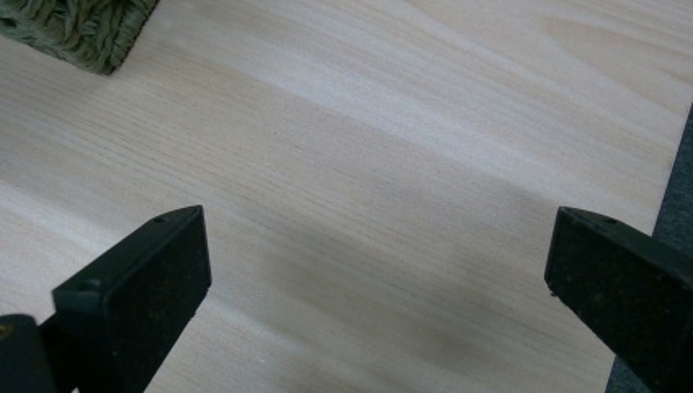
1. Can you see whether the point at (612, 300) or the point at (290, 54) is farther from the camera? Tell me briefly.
That's the point at (290, 54).
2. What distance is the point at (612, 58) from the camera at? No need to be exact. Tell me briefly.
It's roughly 129 mm from the lens.
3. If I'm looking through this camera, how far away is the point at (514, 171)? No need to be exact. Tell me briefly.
Maybe 122 mm.
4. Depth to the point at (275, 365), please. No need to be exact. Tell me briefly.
The depth is 114 mm.
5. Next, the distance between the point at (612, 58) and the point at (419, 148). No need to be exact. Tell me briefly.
They're about 79 mm apart.
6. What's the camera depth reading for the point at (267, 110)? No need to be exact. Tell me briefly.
Somewhere near 130 mm.
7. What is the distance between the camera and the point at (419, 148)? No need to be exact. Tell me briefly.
It's 125 mm away.
